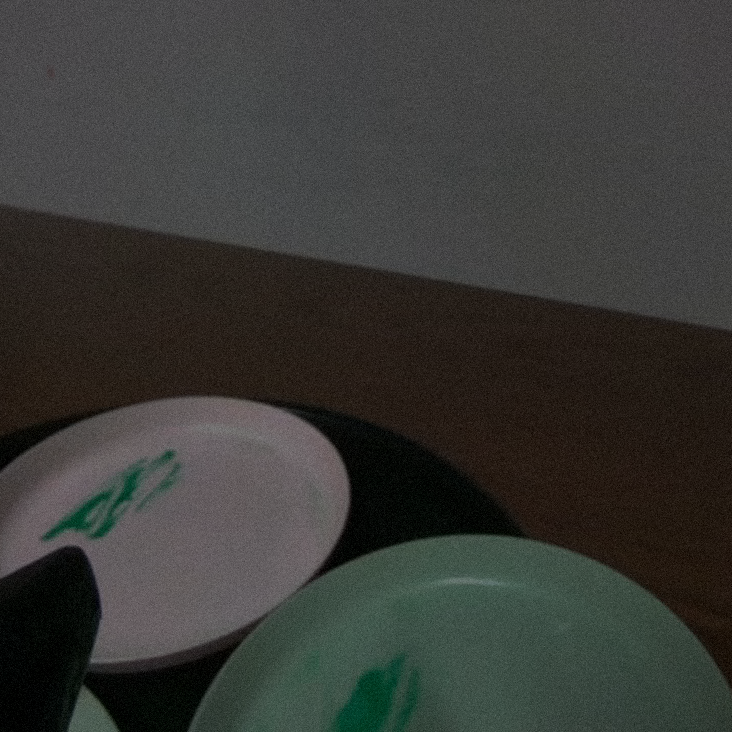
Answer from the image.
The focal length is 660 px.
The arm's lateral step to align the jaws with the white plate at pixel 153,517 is 5.5 inches left.
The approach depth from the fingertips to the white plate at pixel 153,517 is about 8.5 inches.
